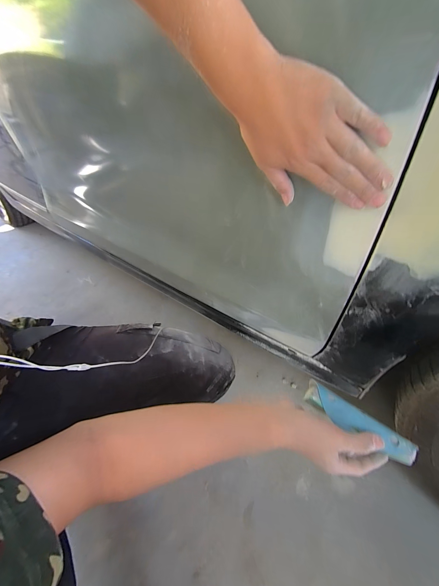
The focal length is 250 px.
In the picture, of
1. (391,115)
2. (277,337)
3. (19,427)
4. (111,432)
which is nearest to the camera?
(391,115)

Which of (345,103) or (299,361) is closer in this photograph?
(345,103)

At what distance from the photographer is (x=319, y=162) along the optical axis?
0.263 metres

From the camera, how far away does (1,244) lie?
1.483 metres

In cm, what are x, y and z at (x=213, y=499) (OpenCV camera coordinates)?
(-1.3, 45.6, 55.0)

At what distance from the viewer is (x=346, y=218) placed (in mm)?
297

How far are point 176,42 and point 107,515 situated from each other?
2.606 ft

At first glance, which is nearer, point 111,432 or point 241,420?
point 111,432

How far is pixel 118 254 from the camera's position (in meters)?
0.794

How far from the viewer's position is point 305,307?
1.414 feet

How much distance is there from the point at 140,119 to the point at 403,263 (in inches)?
42.97

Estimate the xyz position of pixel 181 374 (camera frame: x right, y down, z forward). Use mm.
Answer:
(-77, 164, 501)

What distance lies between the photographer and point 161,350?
50.9cm

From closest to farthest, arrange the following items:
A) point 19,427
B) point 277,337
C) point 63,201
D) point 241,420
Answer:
point 241,420, point 19,427, point 277,337, point 63,201

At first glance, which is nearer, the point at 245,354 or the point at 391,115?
the point at 391,115

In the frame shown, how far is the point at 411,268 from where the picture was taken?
0.917 feet

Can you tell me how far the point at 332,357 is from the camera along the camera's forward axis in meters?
0.456

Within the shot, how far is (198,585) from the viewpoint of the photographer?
0.450 meters

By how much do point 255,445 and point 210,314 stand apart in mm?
381

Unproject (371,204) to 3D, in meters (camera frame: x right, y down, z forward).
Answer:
(0.162, -0.094, 0.266)

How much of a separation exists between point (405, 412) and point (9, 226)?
216.9 cm

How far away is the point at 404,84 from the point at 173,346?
1.625 feet

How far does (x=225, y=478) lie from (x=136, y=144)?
1.224 m
